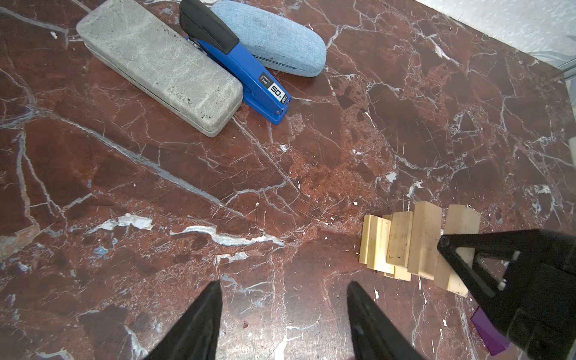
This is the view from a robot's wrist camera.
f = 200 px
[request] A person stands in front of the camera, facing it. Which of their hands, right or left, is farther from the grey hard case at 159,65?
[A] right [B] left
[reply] B
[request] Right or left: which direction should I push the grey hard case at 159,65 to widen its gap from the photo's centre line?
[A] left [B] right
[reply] A
